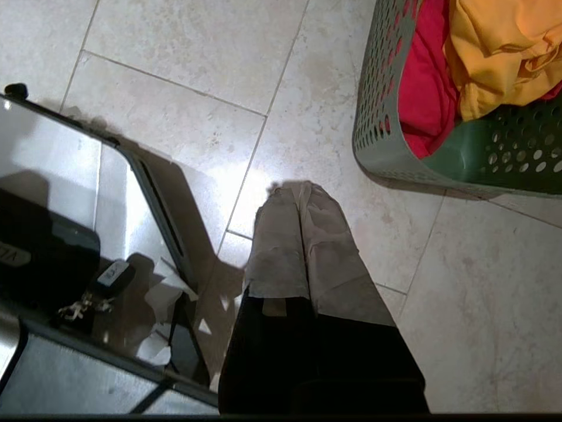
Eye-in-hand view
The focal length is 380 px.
nearer of the surface at (0, 135) and the surface at (360, 191) = the surface at (0, 135)
nearer of the surface at (321, 44) and the surface at (389, 135) = the surface at (389, 135)
nearer of the surface at (37, 64) and the surface at (115, 211) = the surface at (115, 211)
distance from camera to the surface at (124, 109) = 25.0 in
point-to-point distance the surface at (115, 211)–the surface at (124, 109) = 12.4 in
d(the surface at (0, 135), the surface at (389, 135)) = 16.0 in
